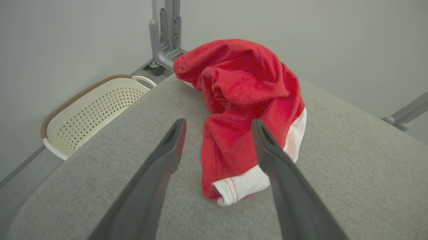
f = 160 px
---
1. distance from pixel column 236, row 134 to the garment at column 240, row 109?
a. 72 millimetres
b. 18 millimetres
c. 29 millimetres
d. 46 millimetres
c.
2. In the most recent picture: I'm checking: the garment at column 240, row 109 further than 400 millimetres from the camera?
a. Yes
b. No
b.
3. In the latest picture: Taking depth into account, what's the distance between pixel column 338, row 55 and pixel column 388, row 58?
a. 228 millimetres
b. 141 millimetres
b.
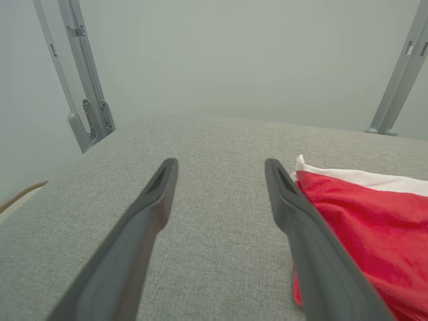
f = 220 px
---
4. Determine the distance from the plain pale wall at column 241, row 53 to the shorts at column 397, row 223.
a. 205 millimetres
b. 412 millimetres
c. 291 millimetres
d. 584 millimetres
d.
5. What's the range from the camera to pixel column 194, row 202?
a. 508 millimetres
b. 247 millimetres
b.
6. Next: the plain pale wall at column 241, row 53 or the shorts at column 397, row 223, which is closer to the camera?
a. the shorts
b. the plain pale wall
a.
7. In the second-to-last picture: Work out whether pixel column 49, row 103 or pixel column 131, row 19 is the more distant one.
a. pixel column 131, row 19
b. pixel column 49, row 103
a.
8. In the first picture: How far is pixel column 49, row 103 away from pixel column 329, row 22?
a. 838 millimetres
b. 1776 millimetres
a.
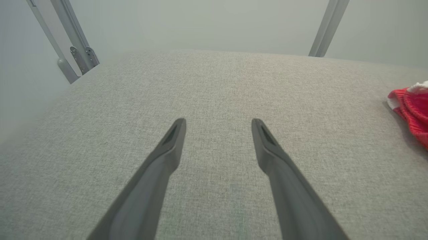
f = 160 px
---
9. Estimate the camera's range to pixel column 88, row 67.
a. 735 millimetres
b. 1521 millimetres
a.
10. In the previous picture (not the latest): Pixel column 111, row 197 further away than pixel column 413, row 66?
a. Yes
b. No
b.
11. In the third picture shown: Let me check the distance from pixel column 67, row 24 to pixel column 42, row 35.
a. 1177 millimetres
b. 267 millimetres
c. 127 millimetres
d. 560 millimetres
c.
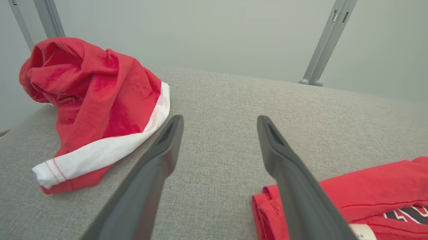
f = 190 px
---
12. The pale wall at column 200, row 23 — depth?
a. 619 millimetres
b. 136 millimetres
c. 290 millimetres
a.
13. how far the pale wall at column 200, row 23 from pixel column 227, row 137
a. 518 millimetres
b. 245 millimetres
a.
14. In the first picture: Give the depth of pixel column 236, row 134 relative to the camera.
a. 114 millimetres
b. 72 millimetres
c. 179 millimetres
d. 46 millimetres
c.
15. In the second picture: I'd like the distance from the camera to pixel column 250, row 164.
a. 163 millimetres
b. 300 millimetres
b.
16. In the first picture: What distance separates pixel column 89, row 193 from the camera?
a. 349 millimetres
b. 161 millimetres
b.
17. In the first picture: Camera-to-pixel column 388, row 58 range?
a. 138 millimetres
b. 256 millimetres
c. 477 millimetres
c.
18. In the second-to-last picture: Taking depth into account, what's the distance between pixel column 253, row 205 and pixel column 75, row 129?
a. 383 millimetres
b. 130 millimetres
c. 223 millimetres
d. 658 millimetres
c.
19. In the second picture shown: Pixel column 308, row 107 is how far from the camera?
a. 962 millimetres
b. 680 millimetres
b.
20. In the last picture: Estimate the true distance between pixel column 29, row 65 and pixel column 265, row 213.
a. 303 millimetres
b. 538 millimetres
a.
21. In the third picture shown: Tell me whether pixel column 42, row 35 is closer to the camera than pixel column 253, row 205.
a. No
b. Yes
a.
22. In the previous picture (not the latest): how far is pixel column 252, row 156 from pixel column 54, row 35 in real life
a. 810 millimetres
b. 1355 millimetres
a.
